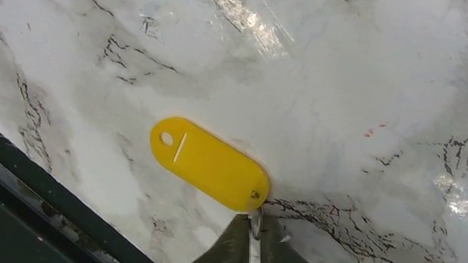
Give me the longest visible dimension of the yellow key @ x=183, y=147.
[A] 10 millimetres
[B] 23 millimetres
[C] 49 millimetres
[C]
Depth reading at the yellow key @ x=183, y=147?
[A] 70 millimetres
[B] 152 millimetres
[B]
